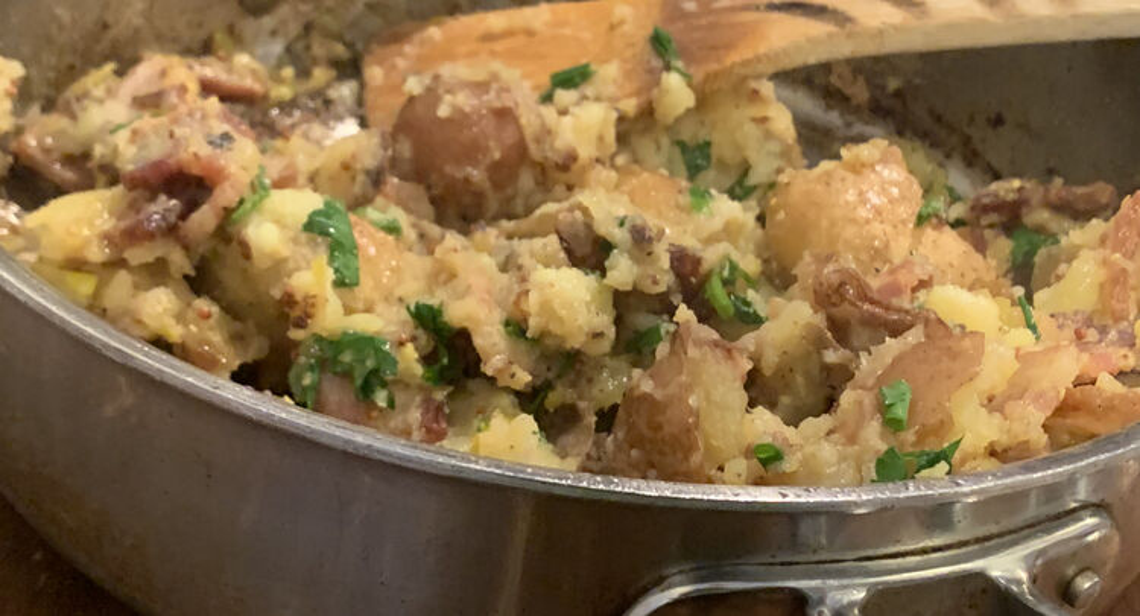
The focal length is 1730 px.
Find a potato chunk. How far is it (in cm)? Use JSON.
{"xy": [683, 411], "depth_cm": 37.7}
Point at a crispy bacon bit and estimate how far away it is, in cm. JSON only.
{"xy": [1040, 196], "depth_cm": 50.8}
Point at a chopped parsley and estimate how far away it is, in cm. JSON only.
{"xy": [347, 364], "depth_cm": 41.4}
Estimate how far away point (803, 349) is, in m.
0.42
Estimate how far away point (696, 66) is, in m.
0.51
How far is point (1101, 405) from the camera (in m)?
0.39
